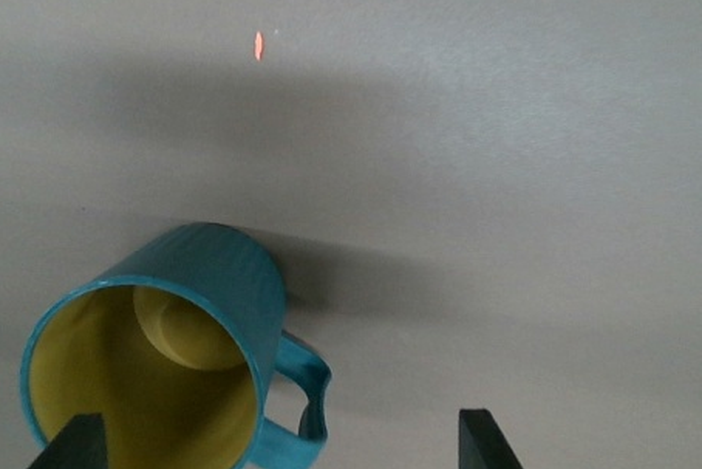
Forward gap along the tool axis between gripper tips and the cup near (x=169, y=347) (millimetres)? 131 millimetres
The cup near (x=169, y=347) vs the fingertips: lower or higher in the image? higher
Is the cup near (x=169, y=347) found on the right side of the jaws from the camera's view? no
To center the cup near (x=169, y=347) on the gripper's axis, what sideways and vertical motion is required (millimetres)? 64 millimetres left / 27 millimetres down
